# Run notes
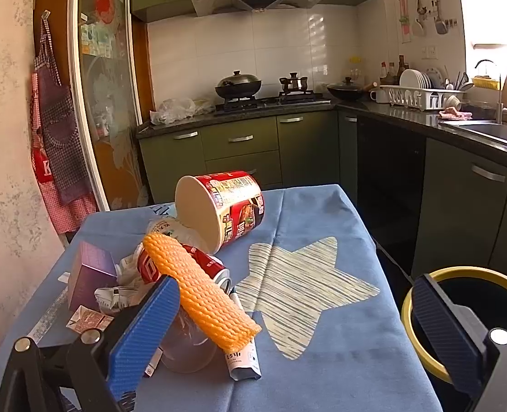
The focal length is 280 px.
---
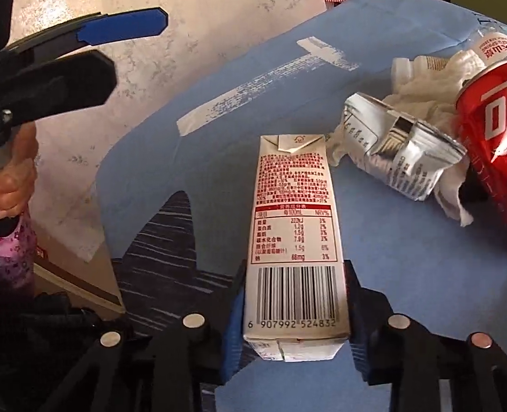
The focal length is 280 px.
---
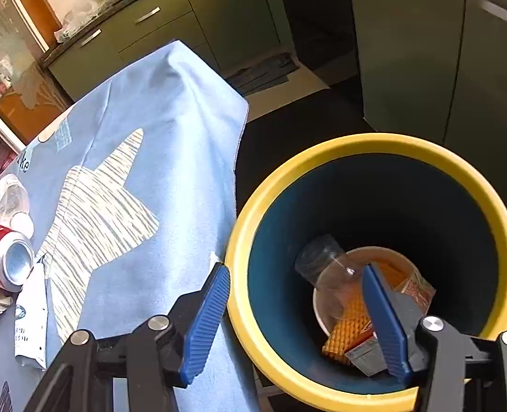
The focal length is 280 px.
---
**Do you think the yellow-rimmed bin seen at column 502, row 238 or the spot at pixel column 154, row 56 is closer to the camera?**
the yellow-rimmed bin seen at column 502, row 238

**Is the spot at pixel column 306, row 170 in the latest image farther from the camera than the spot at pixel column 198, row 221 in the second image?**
yes

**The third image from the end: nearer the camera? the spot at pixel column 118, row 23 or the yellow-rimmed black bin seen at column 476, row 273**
the yellow-rimmed black bin seen at column 476, row 273

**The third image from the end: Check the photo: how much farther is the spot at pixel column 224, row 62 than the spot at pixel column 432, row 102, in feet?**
3 ft

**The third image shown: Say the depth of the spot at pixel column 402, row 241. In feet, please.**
1 ft

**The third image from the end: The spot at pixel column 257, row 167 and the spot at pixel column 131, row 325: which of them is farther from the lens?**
the spot at pixel column 257, row 167

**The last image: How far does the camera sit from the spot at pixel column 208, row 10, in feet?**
4 ft

